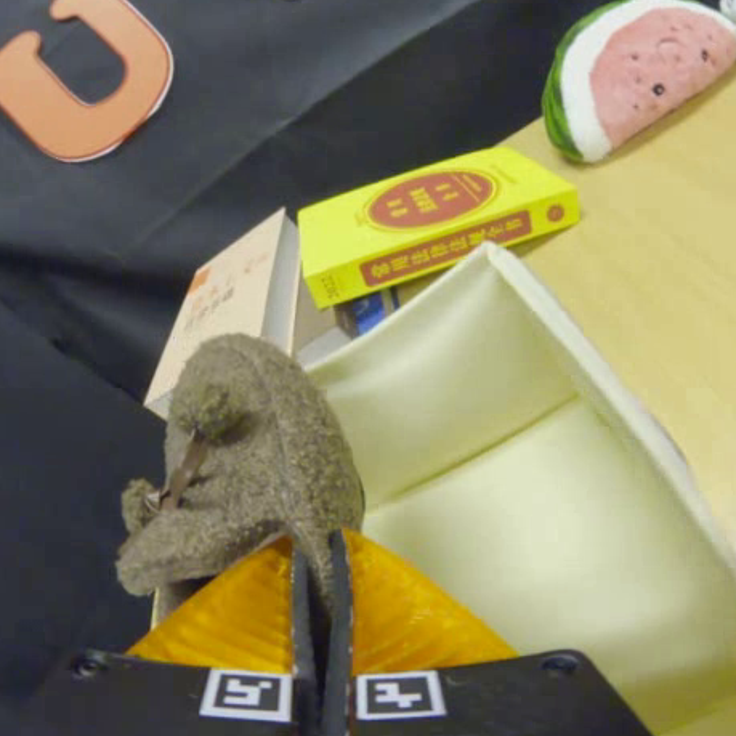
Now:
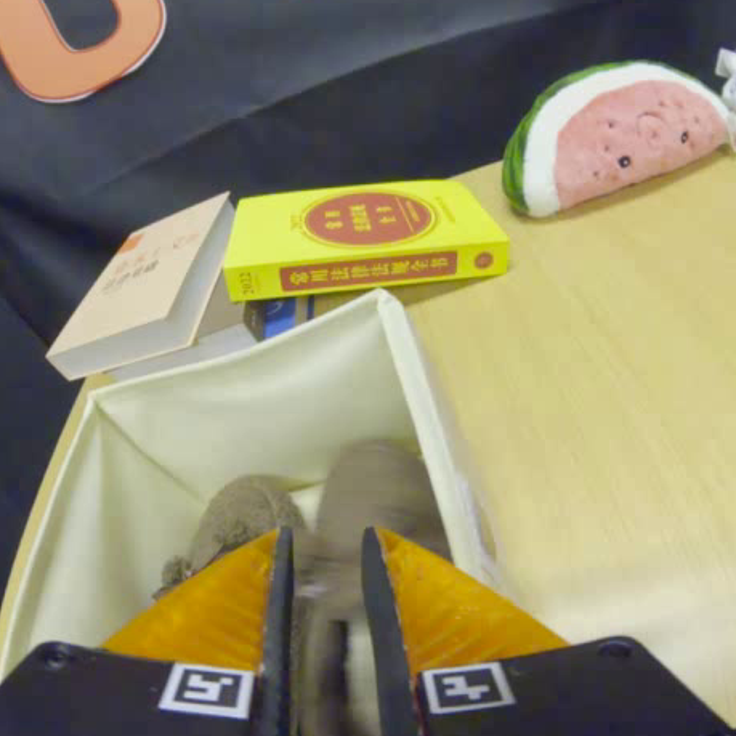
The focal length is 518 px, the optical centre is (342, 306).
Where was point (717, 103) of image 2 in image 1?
[721, 18]
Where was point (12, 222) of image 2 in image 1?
[73, 283]
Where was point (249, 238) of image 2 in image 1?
[319, 244]
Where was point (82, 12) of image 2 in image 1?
[86, 65]
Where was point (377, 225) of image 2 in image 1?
[442, 203]
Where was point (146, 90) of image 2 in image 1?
[173, 129]
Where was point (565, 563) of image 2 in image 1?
[734, 490]
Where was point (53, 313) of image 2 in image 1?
[138, 367]
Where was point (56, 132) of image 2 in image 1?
[95, 189]
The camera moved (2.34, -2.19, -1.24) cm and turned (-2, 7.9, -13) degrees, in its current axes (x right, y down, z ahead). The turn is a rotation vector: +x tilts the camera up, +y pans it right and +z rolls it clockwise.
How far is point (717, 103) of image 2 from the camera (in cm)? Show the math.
Match in image 1: (721, 18)
Lens distortion: too large to triangulate
Depth by eye ~ 43.2 cm
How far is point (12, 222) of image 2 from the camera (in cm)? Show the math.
Match in image 1: (73, 283)
Lens distortion: too large to triangulate
Depth by eye ~ 79.5 cm
